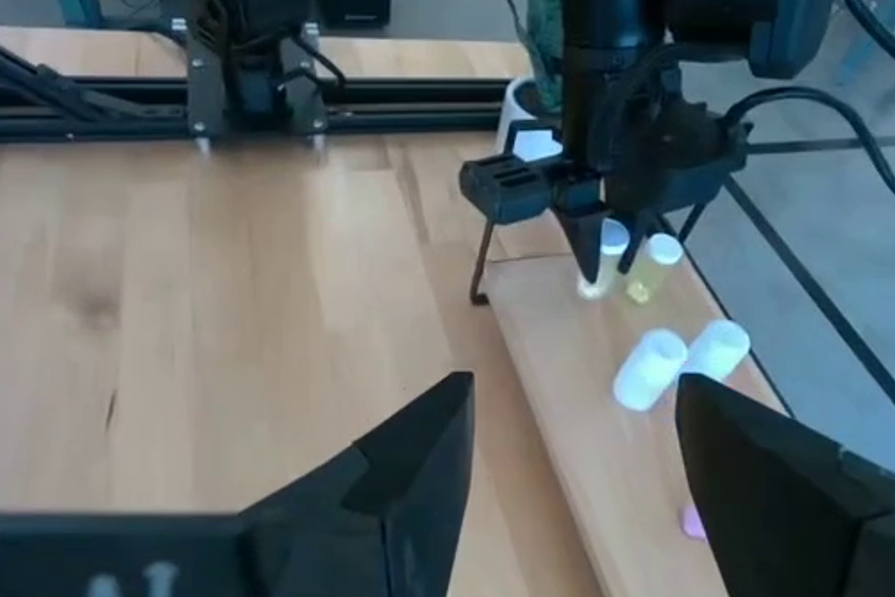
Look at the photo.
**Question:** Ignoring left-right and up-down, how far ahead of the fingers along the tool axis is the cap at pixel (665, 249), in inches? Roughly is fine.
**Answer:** 13 in

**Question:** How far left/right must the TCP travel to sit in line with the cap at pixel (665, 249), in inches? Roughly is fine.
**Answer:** right by 4 in

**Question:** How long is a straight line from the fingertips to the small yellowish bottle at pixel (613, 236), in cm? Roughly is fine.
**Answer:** 30 cm

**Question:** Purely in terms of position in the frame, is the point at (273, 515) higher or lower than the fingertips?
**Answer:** lower

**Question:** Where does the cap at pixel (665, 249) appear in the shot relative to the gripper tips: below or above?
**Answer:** above

